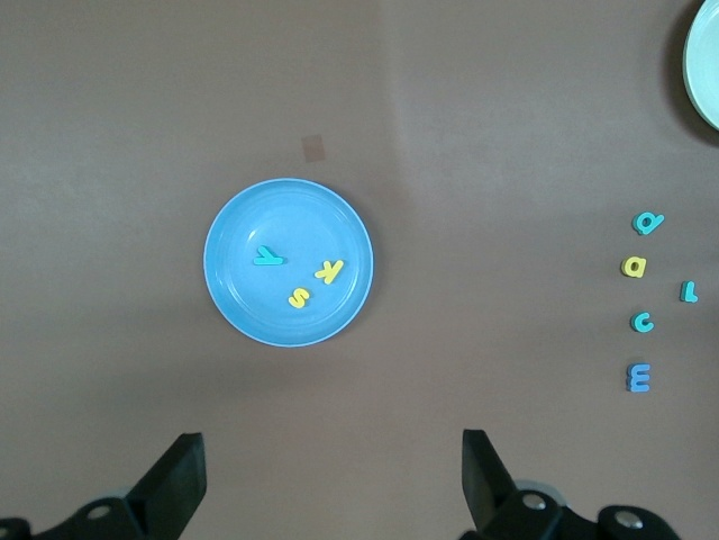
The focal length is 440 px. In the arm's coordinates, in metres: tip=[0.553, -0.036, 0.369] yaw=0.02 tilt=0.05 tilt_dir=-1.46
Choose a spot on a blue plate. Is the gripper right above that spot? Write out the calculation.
Blue plate: pixel (288, 248)
Where the gripper would land: (353, 285)
Gap right in the image ≈ -0.078 m
Gap up in the image ≈ 0.046 m
Image right, in the arm's axes = (cos(yaw), sin(yaw)) = (cos(0.02), sin(0.02)) = (1.000, 0.020)
Image up, in the arm's axes = (-sin(yaw), cos(yaw)) = (-0.020, 1.000)
Move = gap right * image right + gap up * image up = -0.078 * (1.000, 0.020) + 0.046 * (-0.020, 1.000) = (-0.079, 0.044) m
Goal = tip + move = (0.553, -0.036) + (-0.079, 0.044) = (0.474, 0.008) m
Length of the move = sqrt((-0.079)^2 + 0.044^2) = 0.090 m
Lined up (within 0.02 m)? 0.090 >= 0.02, so no
